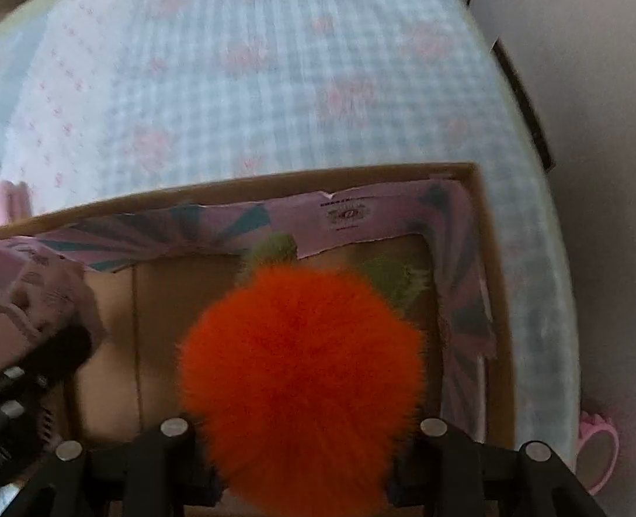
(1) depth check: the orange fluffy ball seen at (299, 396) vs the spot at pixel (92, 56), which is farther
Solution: The spot at pixel (92, 56)
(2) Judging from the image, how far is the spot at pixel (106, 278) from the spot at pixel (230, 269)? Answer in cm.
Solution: Around 10.4 cm
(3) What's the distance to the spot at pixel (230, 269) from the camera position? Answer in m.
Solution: Around 0.234 m
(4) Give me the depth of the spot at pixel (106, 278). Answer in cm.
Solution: Around 24.1 cm
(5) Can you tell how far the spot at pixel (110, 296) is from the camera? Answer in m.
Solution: Around 0.239 m
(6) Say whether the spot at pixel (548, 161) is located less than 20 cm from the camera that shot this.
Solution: No
